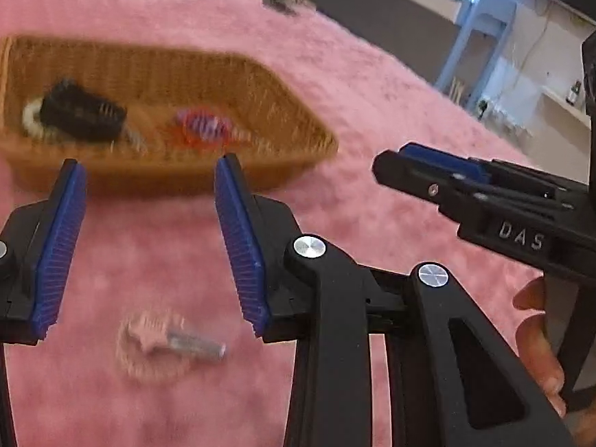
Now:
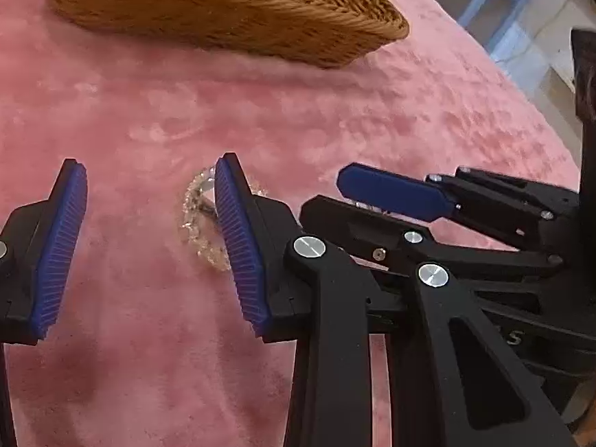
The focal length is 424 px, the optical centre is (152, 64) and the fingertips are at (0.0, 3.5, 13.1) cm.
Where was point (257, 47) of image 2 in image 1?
[192, 190]
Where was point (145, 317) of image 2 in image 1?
[84, 414]
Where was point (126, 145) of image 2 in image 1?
[75, 293]
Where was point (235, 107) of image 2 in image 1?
[169, 250]
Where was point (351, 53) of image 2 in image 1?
[281, 180]
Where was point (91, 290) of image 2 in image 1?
[43, 398]
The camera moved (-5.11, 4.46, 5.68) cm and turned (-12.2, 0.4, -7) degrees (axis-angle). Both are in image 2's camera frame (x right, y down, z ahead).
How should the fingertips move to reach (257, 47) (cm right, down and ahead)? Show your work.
Match in image 1: (192, 190)
Lens distortion: small
With the camera's turn undone = (192, 190) rotated by (12.2, -0.4, 7) degrees = (178, 100)
Disparity in x = 178 - 257 = -79 px
Pixels from centre = 178 - 152 = 26 px
Depth = (focal length * move right - pixels from centre * move ahead) / disparity = (424 * (-5.11) - 26 * 5.68) / (-79) = (-2166.64 - 147.68) / (-79) = -2314.32 / (-79) = 29.3 cm
Right of the camera = (x - centre x) * depth / focal length = (257 - 152) * 29.3 / 424 = 7.3 cm
Down from the camera = (y - centre y) * depth / focal length = (47 - 64) * 29.3 / 424 = -1.2 cm
From the fingertips = (right, down, depth) - fingertips = (7.3, -1.2, 29.3) - (0.0, 3.5, 13.1) = (7.3, -4.7, 16.2) cm
Between the fingers? no
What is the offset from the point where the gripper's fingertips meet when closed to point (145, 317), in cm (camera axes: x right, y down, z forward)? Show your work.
Match in image 1: (84, 414)
Lens distortion: too large to triangulate
Depth ~ 13.0 cm
Right of the camera ~ -0.2 cm
Down from the camera ~ 8.9 cm
From the fingertips = (right, down, depth) - fingertips = (-0.2, 8.9, 13.0) - (0.0, 3.5, 13.1) = (-0.2, 5.4, -0.1) cm
Between the fingers? no
